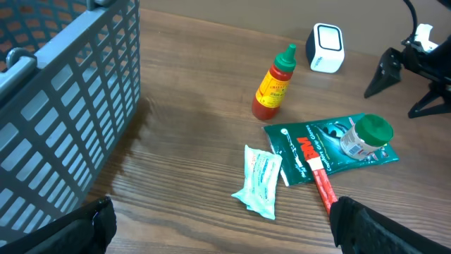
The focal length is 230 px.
Considering only width, is the yellow label near column 270, row 94 too wide to pass between fingers opened to 5 inches?
A. Yes B. No
=> B
The barcode near column 354, row 150: which way does the basket near column 69, row 39 have to move to get there, right or left?
A. left B. right
=> B
Across the image, toward the basket near column 69, row 39, which way does the green pouch near column 323, row 131 need to go? Left or right?
A. left B. right
=> A
